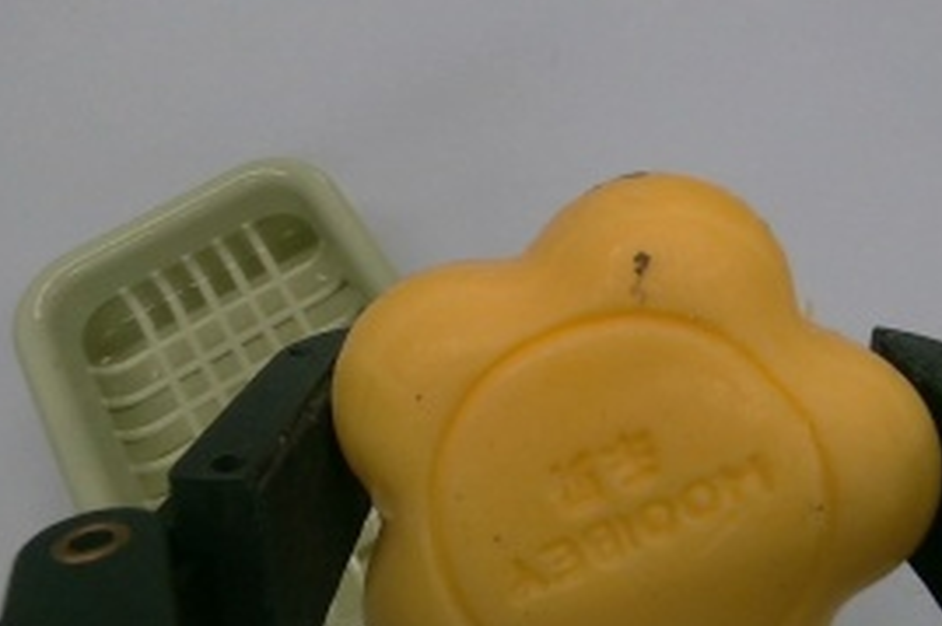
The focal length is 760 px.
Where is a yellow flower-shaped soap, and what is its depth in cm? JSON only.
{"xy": [642, 456], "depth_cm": 6.7}
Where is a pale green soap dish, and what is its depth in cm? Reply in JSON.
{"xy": [250, 267], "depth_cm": 20.4}
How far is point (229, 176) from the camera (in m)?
0.20
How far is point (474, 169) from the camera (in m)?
0.23
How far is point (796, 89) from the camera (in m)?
0.24
